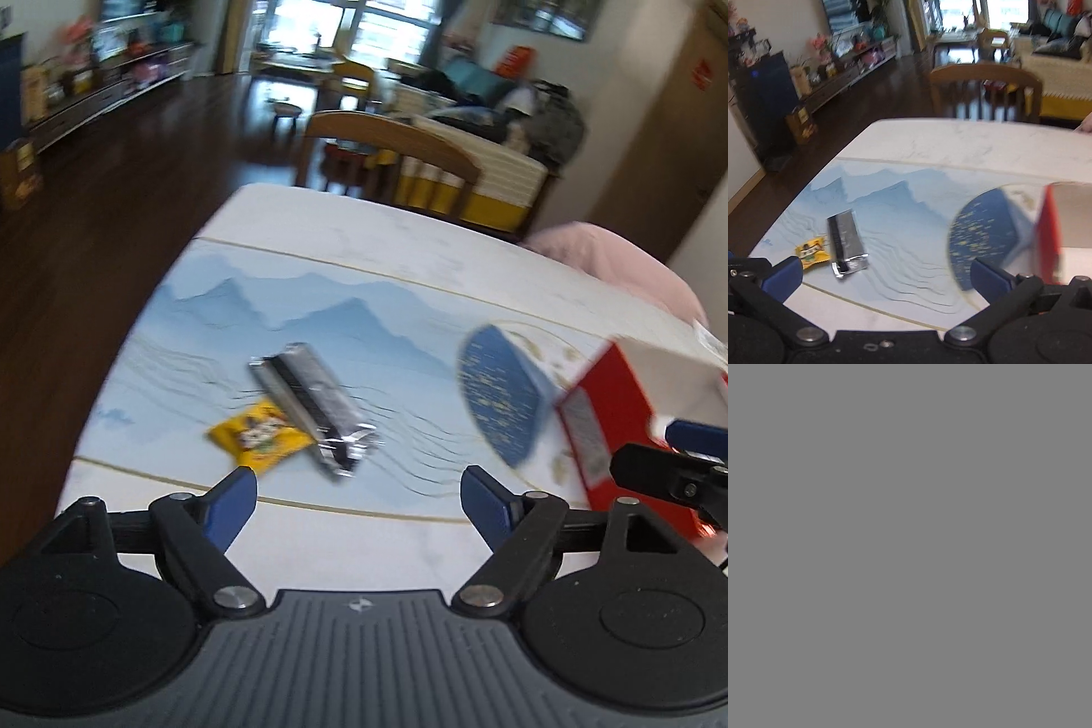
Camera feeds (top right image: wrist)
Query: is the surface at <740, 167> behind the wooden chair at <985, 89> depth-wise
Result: No.
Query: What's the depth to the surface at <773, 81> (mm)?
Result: 1943 mm.
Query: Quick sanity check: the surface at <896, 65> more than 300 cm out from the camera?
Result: Yes.
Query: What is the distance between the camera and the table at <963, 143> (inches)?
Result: 21.3 in.
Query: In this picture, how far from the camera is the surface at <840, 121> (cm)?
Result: 251.9 cm.
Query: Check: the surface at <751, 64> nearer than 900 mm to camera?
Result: No.
